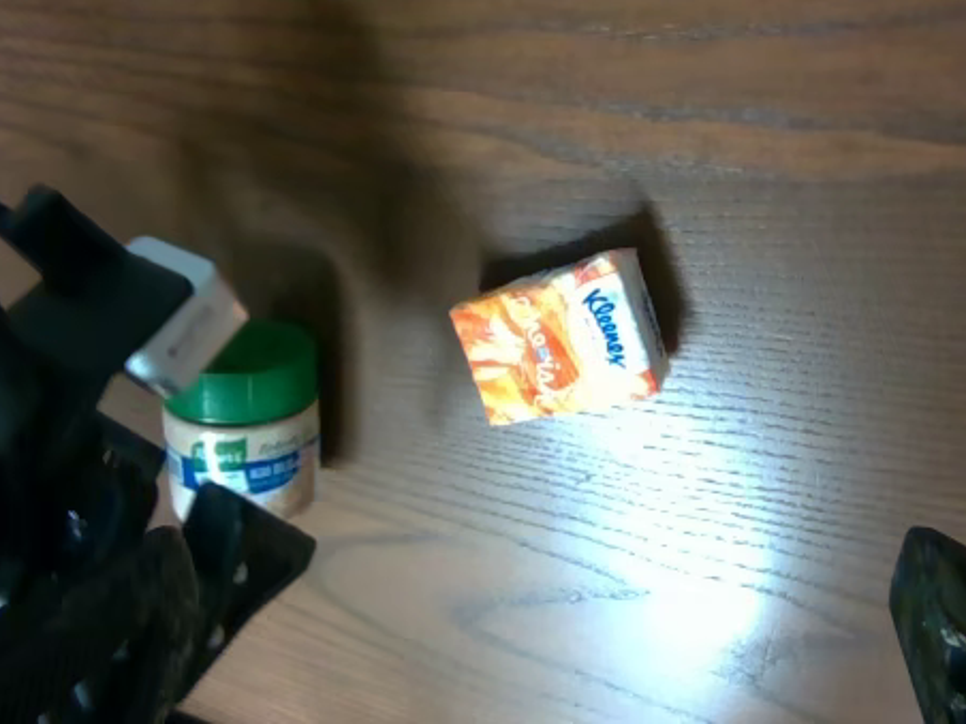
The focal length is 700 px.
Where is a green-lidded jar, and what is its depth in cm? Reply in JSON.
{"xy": [238, 423], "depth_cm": 28.3}
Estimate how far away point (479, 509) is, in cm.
32.9
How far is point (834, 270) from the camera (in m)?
0.238
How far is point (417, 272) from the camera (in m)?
0.301
